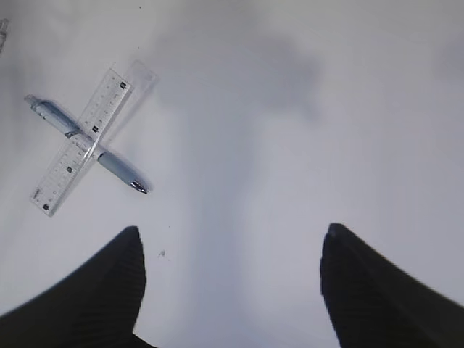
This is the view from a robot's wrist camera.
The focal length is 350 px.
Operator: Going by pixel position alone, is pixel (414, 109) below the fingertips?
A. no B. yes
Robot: A. no
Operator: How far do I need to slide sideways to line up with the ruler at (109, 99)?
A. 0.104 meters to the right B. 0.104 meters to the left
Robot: B. 0.104 meters to the left
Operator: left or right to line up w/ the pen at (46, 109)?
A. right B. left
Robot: B. left
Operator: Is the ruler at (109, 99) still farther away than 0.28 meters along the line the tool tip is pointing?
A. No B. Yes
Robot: A. No
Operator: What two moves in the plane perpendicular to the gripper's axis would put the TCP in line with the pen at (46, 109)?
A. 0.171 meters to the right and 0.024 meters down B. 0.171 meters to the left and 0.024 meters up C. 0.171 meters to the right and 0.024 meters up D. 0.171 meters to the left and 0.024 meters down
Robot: D. 0.171 meters to the left and 0.024 meters down
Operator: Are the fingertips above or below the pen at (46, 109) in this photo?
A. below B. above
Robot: A. below
